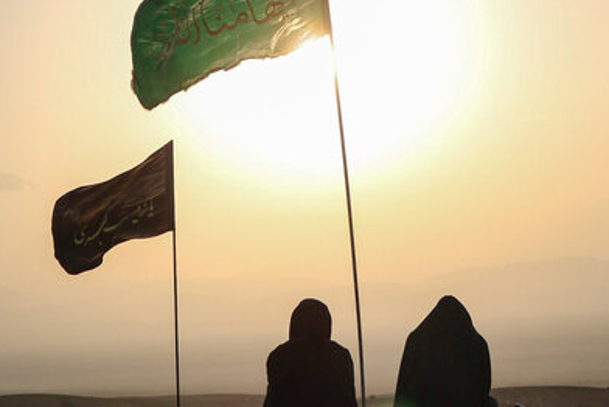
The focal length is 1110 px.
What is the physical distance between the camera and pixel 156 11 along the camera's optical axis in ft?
63.5

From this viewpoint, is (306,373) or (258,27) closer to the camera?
(306,373)

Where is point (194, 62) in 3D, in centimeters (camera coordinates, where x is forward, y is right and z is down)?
(1872, -182, -235)

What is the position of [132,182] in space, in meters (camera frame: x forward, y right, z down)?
(18.86, -2.88, -0.35)

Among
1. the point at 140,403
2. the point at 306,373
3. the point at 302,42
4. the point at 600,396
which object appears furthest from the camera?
the point at 140,403

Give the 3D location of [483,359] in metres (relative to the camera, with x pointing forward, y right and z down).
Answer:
(15.30, 2.49, 2.17)

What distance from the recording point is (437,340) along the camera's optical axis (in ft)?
50.5

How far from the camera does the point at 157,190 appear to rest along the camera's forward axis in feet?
61.1

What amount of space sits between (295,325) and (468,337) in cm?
241

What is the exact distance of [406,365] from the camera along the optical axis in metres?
15.7

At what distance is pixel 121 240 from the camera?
18.8 meters

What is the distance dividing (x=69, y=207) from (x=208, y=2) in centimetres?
421

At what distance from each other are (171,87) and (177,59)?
1.58 feet

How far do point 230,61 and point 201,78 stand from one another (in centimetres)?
65

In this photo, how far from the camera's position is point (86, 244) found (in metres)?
19.1

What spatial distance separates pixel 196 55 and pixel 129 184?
243 cm

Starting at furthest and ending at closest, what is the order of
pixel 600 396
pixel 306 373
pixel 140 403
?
pixel 140 403
pixel 600 396
pixel 306 373

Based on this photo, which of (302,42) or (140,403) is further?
(140,403)

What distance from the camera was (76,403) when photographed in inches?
2127

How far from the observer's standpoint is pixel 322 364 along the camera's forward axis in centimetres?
1474

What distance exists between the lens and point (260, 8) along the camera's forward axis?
1816 centimetres

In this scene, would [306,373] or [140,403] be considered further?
[140,403]

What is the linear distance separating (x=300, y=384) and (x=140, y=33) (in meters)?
7.64
